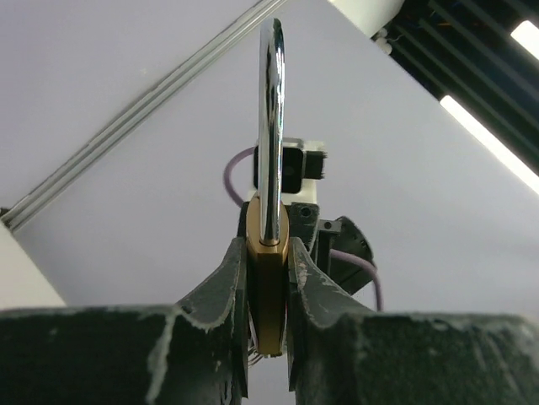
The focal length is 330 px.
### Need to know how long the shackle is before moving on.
7.0 cm

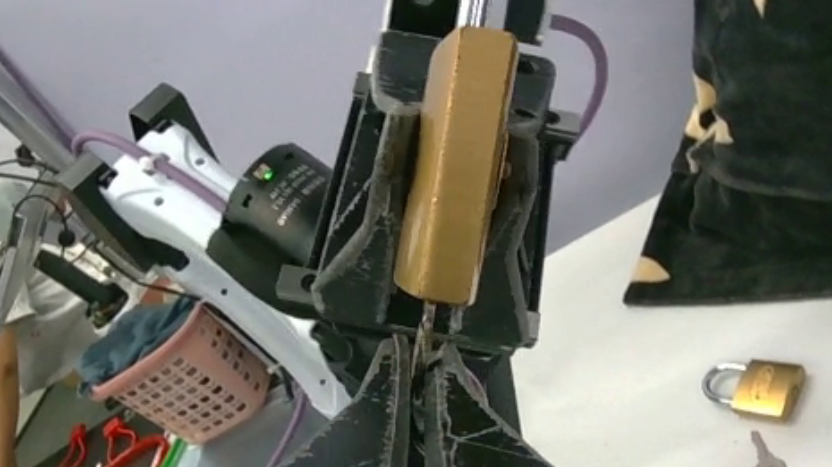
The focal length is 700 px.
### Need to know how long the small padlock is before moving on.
7.6 cm

